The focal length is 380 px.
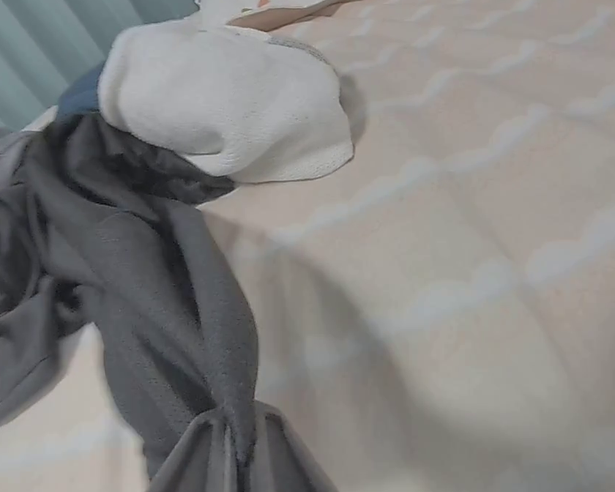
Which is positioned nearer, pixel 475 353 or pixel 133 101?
pixel 475 353

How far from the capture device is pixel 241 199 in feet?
0.844

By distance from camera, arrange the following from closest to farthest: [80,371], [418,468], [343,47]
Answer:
1. [418,468]
2. [80,371]
3. [343,47]

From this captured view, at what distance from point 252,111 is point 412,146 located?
0.099 meters

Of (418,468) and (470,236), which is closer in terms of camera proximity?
(418,468)

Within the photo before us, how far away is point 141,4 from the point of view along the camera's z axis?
43.83 inches

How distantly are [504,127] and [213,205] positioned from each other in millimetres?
196

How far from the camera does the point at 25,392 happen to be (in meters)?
0.196

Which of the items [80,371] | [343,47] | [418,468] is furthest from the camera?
[343,47]

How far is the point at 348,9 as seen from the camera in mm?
424

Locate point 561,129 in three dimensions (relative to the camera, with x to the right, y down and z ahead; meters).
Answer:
(0.142, -0.060, 0.189)

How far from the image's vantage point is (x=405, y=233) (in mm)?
187

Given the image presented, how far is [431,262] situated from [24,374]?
0.833 ft

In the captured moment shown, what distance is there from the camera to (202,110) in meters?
0.212

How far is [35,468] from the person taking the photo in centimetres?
16.5

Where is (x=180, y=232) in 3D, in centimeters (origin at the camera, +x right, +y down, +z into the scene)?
(-6.2, -0.6, 18.1)

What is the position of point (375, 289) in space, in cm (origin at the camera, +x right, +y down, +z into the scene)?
(3.1, 2.0, 17.4)

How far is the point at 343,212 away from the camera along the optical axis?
21.3 cm

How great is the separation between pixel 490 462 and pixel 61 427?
21.4cm

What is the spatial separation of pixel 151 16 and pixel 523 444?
1.510m

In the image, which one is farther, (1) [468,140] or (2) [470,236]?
(1) [468,140]

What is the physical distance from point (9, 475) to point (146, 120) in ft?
0.800

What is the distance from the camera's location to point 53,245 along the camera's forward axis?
23.6cm
